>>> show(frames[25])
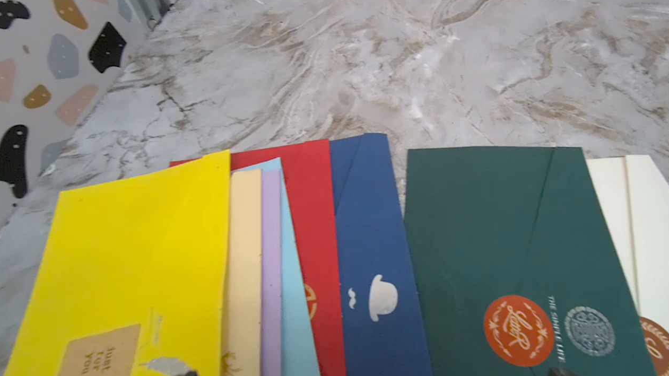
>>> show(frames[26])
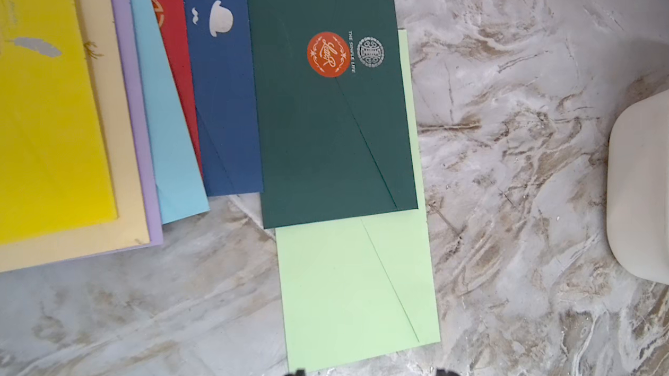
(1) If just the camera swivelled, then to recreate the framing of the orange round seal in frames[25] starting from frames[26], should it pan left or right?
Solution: left
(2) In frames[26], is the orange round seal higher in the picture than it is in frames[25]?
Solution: yes
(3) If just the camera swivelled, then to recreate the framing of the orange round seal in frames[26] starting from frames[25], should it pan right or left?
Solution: right
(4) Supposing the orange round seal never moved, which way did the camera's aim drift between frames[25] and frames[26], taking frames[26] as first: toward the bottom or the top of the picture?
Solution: the top
